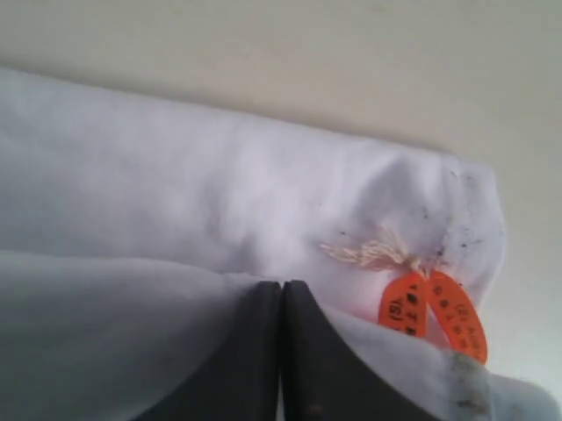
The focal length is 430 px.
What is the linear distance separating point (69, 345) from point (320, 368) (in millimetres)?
70

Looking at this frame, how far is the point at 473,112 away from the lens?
165 millimetres

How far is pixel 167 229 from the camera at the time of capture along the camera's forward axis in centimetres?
12.2

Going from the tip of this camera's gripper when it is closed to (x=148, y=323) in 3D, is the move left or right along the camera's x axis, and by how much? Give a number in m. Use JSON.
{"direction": "left", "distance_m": 0.034}

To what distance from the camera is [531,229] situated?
0.17 m

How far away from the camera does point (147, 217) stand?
0.12 m

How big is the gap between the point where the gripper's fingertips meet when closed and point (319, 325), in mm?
31

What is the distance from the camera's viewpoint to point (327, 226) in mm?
133

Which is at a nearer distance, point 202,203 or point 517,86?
point 202,203

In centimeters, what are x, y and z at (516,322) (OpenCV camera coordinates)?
(8.7, 4.7, 16.1)

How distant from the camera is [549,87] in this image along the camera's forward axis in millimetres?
177

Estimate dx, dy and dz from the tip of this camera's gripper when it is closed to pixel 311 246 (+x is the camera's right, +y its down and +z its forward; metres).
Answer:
(0.010, -0.016, 0.011)

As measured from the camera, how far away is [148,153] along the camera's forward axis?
0.407ft

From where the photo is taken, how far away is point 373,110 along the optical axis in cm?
15.2

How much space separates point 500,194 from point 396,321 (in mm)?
70

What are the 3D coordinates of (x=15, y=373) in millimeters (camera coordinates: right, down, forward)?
(-65, 44, 108)

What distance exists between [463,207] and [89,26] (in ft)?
0.42

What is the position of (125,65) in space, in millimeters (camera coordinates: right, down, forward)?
(-45, -38, 127)

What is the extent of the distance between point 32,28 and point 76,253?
6.3 centimetres

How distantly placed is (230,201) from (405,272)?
2.30 inches

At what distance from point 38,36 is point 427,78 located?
0.416 ft

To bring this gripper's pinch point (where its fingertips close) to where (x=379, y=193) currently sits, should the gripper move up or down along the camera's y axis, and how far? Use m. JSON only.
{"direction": "up", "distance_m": 0.032}

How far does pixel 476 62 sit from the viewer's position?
16.7 cm
